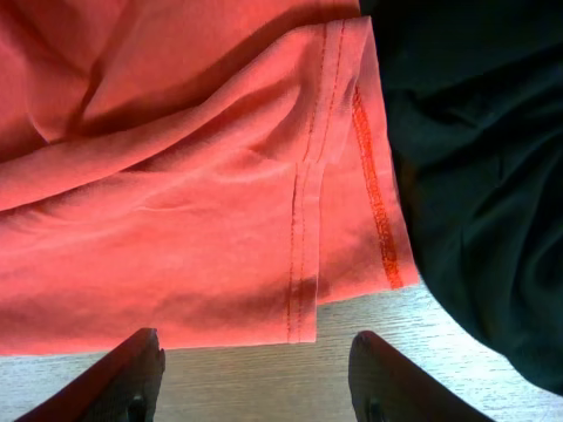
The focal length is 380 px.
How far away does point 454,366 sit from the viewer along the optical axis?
23.6 cm

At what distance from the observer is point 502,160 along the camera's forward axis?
0.17 meters

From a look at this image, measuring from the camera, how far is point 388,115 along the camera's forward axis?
0.536 feet

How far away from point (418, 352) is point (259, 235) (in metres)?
0.12

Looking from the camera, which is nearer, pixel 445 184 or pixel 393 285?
pixel 445 184

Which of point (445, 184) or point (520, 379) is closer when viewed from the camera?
point (445, 184)

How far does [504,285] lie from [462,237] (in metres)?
0.03

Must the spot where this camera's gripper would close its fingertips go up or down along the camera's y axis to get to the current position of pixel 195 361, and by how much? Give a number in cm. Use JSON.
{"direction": "down", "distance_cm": 6.2}

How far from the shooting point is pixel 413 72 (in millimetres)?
149

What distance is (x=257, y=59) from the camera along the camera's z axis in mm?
151

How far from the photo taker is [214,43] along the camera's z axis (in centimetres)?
15.7

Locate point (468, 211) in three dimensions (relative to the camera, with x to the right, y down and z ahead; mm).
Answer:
(84, 0, 177)

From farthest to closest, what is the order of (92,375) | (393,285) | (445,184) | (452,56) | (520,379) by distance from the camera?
1. (520,379)
2. (393,285)
3. (445,184)
4. (452,56)
5. (92,375)

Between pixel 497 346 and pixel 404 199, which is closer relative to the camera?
pixel 404 199

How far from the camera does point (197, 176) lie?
0.589ft

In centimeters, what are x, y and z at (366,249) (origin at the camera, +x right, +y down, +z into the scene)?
(4.3, 2.0, 20.1)

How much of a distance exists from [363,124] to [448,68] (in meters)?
0.04

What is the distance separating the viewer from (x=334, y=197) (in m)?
0.19

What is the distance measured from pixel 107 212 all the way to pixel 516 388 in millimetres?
259

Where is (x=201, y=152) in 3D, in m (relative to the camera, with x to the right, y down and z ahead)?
(-0.035, -0.025, 0.165)

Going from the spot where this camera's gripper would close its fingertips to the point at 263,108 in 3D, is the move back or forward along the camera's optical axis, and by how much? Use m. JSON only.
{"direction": "forward", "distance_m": 0.064}

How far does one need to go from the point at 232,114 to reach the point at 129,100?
5.0cm

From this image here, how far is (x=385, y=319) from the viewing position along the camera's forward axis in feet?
0.74

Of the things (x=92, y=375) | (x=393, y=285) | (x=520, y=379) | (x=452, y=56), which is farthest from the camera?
(x=520, y=379)

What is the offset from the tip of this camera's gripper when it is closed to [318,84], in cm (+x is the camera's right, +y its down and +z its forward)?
(2.1, -8.4, 5.4)

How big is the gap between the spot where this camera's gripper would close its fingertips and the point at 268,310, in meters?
0.12

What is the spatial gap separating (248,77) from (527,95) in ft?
0.37
